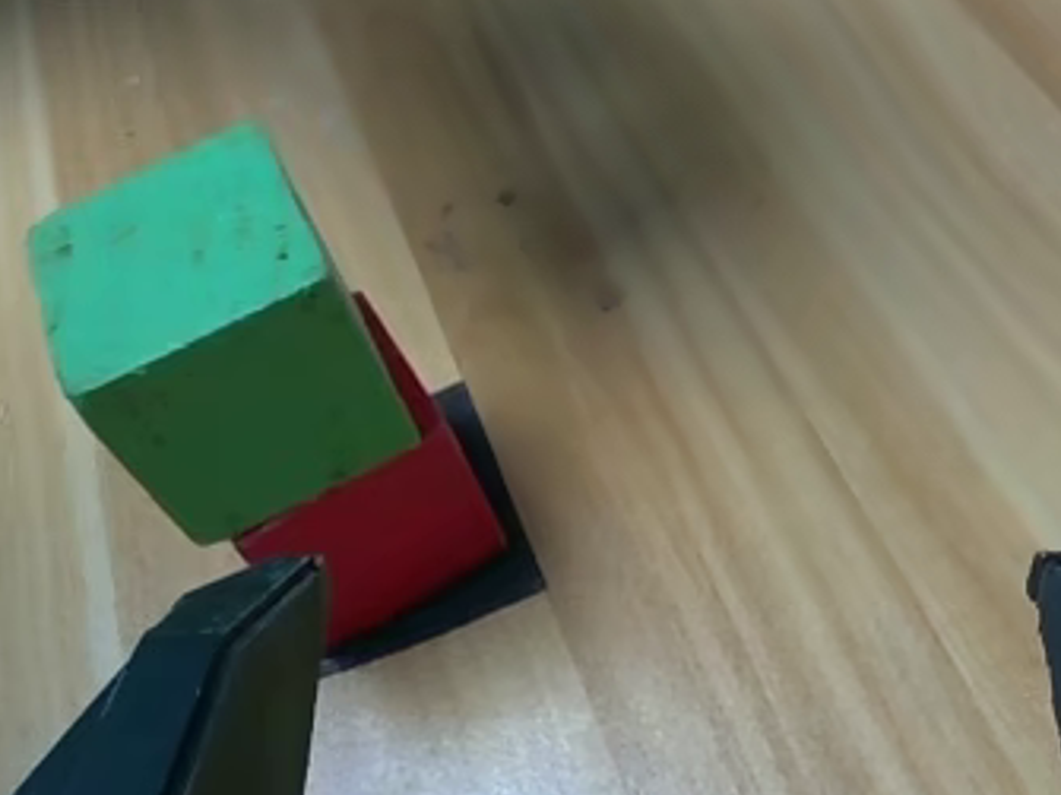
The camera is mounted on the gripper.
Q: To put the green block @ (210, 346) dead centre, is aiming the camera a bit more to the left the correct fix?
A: yes
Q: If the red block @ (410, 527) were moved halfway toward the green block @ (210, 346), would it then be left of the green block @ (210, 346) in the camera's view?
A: no
